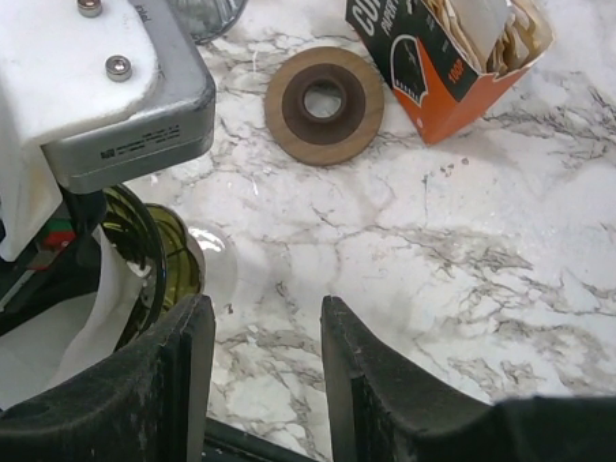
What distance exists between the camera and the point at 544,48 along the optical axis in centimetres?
32.4

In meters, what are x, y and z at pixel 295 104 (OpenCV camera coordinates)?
(-0.011, -0.106, 0.448)

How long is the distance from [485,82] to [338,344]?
0.27 meters

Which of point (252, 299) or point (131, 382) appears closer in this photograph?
point (131, 382)

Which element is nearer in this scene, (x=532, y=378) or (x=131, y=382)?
(x=131, y=382)

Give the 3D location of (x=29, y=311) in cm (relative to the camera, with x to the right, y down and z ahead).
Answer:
(-11.8, 3.4, 21.9)

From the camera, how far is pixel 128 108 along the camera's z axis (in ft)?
0.38

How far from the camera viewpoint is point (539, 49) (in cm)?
32.8

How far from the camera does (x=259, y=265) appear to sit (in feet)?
1.50

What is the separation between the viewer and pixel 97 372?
0.09 m

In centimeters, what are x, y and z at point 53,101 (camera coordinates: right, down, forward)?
(-5.4, -2.7, 11.1)

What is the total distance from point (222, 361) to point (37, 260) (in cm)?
31.8

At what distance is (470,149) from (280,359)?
23.6 centimetres

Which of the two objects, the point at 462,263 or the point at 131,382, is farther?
the point at 462,263

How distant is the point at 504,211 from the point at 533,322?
0.300 feet

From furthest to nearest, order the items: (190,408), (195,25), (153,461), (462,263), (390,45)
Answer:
(195,25) > (462,263) > (390,45) > (190,408) > (153,461)

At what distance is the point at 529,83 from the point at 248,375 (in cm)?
33.7

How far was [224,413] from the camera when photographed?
1.468 feet

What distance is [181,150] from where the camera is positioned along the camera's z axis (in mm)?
134

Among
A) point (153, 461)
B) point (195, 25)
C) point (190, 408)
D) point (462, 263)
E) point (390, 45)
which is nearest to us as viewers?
point (153, 461)

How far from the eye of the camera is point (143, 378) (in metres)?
0.09

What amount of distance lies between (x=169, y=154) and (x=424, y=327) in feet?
1.14

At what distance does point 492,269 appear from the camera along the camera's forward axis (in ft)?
1.44
